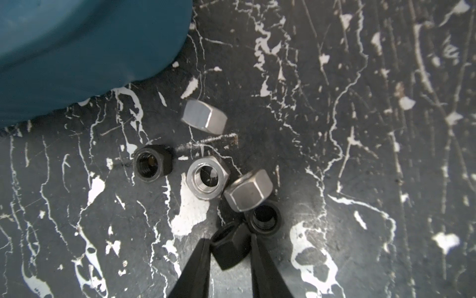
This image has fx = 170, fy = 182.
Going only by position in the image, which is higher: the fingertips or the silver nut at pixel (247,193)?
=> the silver nut at pixel (247,193)
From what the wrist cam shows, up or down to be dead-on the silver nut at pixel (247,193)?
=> up
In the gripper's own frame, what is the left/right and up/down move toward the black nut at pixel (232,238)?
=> left 0.0 cm, up 1.1 cm
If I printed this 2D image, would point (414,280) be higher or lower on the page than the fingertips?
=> lower
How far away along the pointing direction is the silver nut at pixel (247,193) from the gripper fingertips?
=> 0.6 cm
